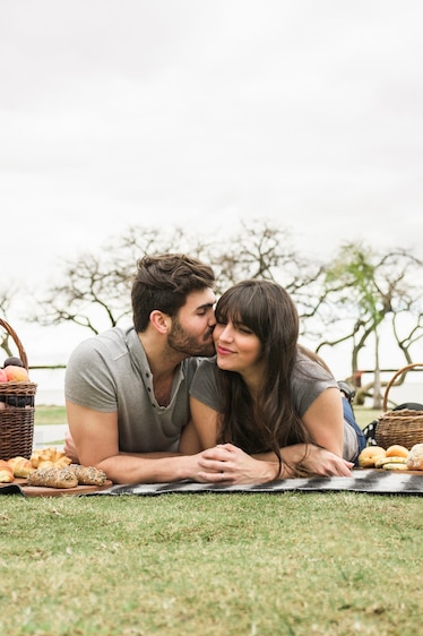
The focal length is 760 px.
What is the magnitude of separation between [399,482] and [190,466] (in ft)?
3.83

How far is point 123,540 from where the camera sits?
9.28 ft

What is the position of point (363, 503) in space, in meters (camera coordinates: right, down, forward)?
(0.71, 0.86, 3.54)

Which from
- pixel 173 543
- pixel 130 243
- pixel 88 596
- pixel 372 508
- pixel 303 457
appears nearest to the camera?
pixel 88 596

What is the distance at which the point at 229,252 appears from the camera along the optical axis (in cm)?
2316

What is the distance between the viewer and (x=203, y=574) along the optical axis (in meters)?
2.26

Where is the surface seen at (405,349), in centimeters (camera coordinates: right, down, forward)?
(642, 103, 2517)

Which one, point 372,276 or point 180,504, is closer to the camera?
point 180,504

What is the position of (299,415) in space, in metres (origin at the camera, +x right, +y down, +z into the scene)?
(0.49, 0.55, 4.24)

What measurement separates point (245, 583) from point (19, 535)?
1.18 m

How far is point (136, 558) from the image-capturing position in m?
2.50

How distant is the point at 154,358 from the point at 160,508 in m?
1.03

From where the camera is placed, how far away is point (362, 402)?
77.5 feet

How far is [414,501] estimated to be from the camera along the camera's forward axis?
11.9 ft

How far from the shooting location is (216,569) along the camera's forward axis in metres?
2.32

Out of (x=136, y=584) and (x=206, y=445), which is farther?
(x=206, y=445)

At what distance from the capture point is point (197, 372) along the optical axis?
4376mm

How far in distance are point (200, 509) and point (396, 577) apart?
4.46 feet

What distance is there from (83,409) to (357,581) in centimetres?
228

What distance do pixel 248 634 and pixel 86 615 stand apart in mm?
424

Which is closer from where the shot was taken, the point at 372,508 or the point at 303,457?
the point at 372,508

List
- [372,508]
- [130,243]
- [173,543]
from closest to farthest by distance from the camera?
[173,543] → [372,508] → [130,243]

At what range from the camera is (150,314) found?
4.20 metres
